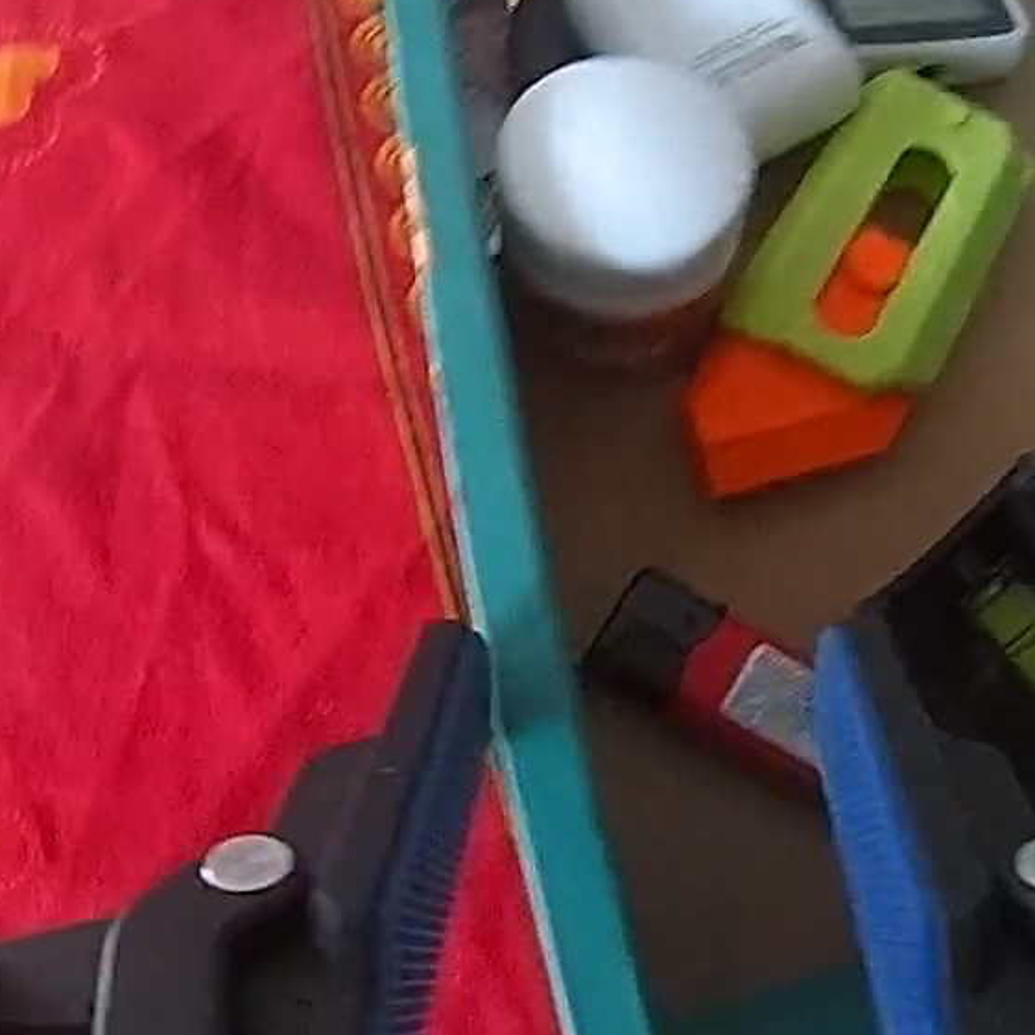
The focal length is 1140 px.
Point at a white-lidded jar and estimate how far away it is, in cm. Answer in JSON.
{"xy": [624, 190], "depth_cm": 17.0}
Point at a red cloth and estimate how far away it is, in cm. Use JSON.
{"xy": [34, 301], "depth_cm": 20.6}
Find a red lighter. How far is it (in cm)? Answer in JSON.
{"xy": [716, 679], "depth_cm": 17.2}
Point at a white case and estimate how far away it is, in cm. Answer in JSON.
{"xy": [716, 24], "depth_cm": 20.6}
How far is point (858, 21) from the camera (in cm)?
22.8
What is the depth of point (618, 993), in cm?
11.6
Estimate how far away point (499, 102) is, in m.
0.225
